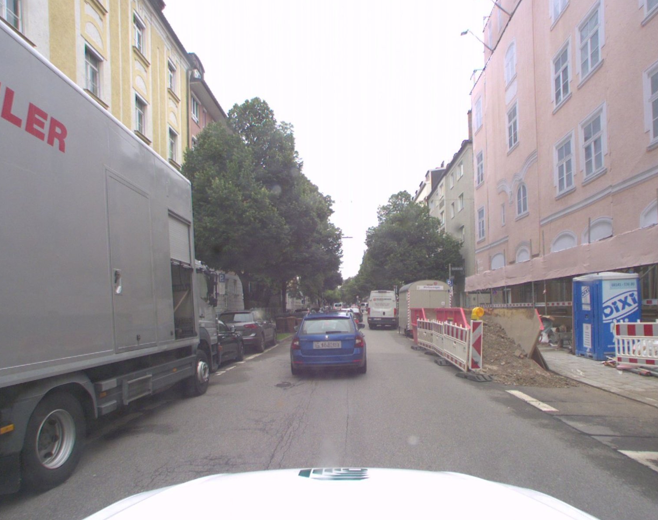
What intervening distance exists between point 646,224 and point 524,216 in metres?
8.51

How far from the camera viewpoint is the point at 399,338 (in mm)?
20201

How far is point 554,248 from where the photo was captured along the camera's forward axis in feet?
57.0

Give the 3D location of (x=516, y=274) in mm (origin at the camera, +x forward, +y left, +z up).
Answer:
(19469, -8603, -698)

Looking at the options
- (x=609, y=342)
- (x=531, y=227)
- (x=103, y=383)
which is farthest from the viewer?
(x=531, y=227)

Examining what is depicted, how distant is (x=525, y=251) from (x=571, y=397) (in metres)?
14.5

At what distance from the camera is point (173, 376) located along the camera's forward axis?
616 centimetres

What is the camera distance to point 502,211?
23285 mm

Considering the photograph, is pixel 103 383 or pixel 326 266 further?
pixel 326 266

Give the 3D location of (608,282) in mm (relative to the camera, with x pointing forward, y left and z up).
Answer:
(11014, -7255, -607)

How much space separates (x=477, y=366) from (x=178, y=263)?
645cm

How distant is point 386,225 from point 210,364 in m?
28.0

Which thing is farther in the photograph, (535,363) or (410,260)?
(410,260)

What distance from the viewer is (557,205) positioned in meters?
17.3

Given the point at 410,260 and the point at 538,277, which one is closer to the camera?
the point at 538,277

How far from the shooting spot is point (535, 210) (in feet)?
63.7

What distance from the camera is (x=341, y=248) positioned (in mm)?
34273

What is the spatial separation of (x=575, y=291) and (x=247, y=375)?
939 centimetres

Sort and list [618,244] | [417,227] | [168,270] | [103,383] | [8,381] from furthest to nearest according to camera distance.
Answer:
[417,227], [618,244], [168,270], [103,383], [8,381]

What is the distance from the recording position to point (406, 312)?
21.8 meters

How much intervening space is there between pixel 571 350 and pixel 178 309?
1142 centimetres

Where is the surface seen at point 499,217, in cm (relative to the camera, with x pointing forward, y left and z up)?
(2383, -945, 222)

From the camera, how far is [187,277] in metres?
7.60
